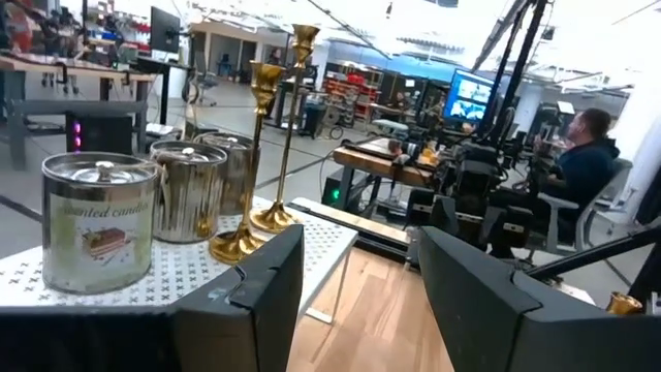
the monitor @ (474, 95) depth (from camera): 2.73m
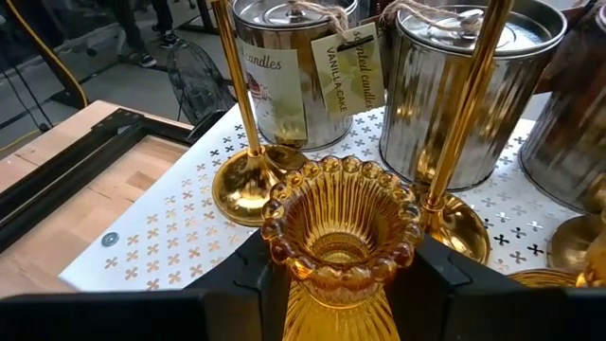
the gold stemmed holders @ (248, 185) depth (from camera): 0.18m
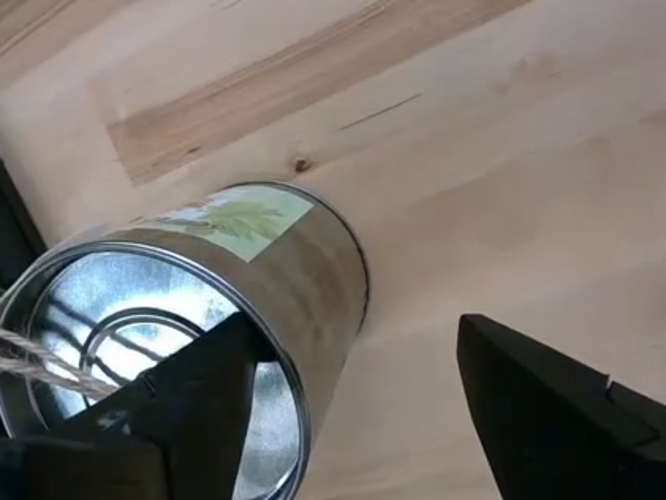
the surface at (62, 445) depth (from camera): 0.04m
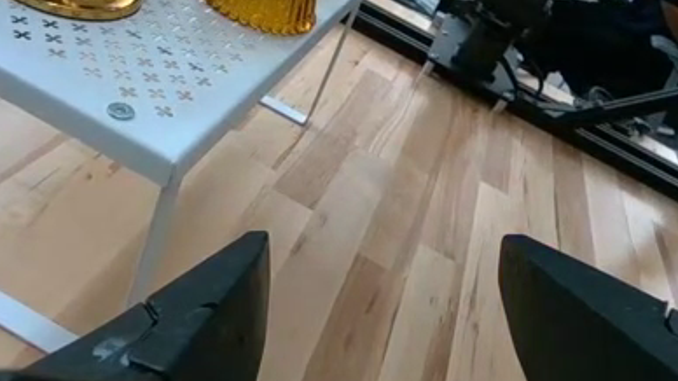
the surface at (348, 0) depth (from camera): 0.39m
